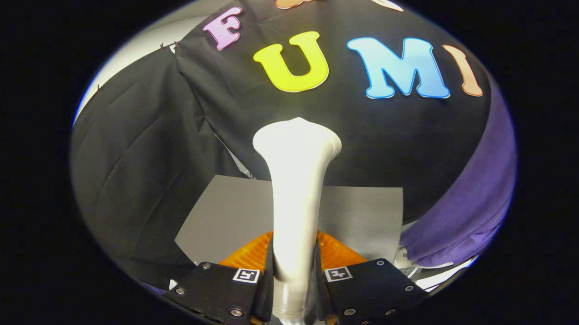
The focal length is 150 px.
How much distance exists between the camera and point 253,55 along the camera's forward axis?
1.646 feet

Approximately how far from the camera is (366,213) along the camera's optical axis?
220mm

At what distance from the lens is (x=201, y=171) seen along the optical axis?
842mm

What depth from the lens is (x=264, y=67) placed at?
54.0 cm

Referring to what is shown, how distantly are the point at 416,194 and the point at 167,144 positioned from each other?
1.498 meters

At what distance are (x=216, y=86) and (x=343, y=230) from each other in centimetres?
86.9

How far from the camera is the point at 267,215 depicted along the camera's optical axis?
0.996 feet

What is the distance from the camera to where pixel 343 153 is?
70.0 centimetres

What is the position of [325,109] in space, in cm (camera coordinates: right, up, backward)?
(15.1, 25.5, -59.9)

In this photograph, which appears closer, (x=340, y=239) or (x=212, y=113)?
(x=340, y=239)

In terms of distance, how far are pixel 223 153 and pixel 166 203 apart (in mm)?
530

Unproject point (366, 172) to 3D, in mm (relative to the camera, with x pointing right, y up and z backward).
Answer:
(402, -58, -731)

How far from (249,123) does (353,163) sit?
1.927ft

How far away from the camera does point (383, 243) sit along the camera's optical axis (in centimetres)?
16.6

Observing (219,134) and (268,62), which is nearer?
(268,62)

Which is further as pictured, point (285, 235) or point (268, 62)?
point (268, 62)

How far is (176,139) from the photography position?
68.3cm
